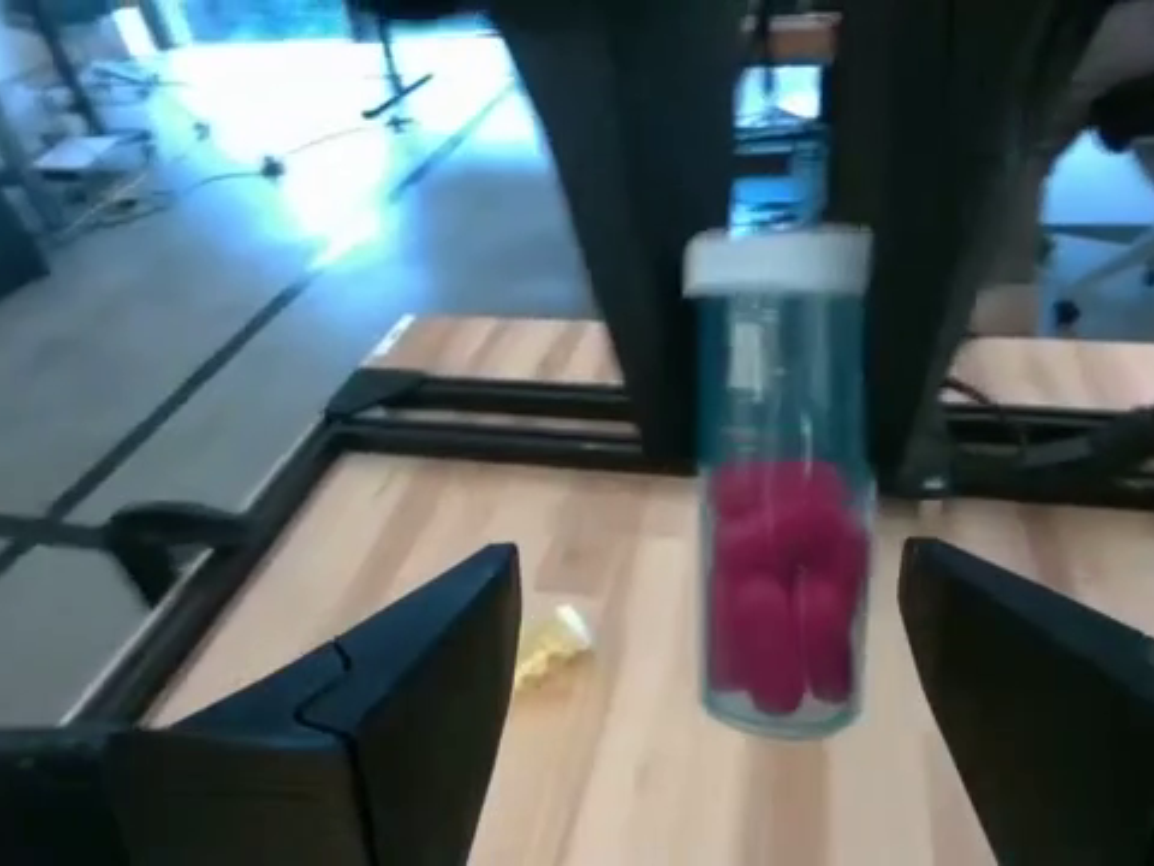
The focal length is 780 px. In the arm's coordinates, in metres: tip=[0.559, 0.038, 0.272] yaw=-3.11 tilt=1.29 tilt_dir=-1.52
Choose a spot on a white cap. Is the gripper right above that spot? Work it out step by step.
White cap: at (799, 261)
Where the gripper would land: (709, 576)
Gap right in the image ≈ 0.011 m
Gap up in the image ≈ 0.004 m
Image right, in the arm's axes = (cos(yaw), sin(yaw)) = (cos(-3.11), sin(-3.11)) = (-1.000, -0.032)
Image up, in the arm's axes = (-sin(yaw), cos(yaw)) = (0.032, -1.000)
Move = gap right · image right + gap up · image up = 0.011 · (-1.000, -0.032) + 0.004 · (0.032, -1.000) = (-0.011, -0.004) m
Goal = tip + move = (0.559, 0.038) + (-0.011, -0.004) = (0.548, 0.034) m
Length of the move = √((-0.011)² + (-0.004)²) = 0.012 m
Lined up (within 0.02 m)? 0.012 < 0.02, so yes
